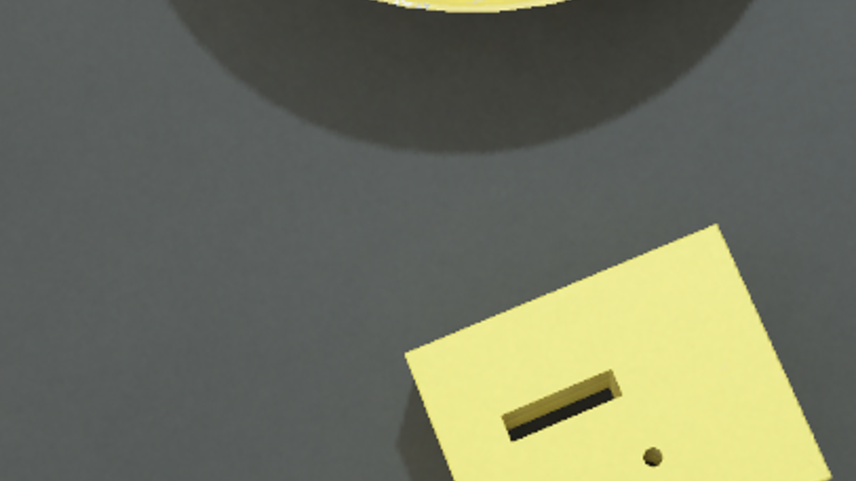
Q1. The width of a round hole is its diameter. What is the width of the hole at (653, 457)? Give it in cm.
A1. 0.4

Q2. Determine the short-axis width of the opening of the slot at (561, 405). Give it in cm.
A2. 0.7

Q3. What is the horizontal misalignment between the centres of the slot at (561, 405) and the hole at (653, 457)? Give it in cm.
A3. 2.3

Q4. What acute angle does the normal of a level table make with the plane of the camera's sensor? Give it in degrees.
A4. 77

